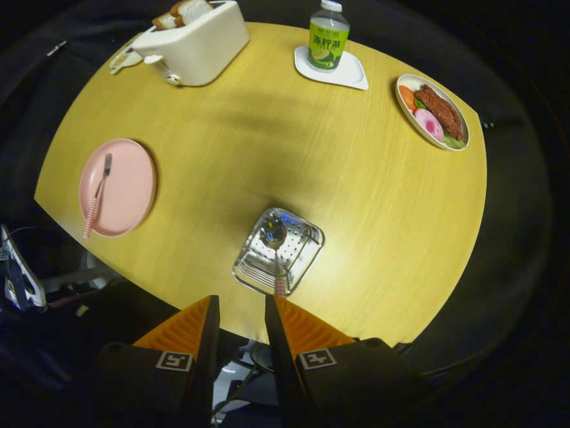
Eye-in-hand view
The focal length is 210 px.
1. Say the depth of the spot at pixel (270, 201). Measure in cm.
That's 31.6 centimeters.
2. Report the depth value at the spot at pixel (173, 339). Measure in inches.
3.0 inches, roughly.
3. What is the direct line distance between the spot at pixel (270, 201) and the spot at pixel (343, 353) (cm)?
I'd say 26.7 centimeters.
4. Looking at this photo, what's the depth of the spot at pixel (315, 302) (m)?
Roughly 0.318 meters from the viewpoint.
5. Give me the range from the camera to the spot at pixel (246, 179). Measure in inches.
Roughly 12.4 inches from the viewpoint.
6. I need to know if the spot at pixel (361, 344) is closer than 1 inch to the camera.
no
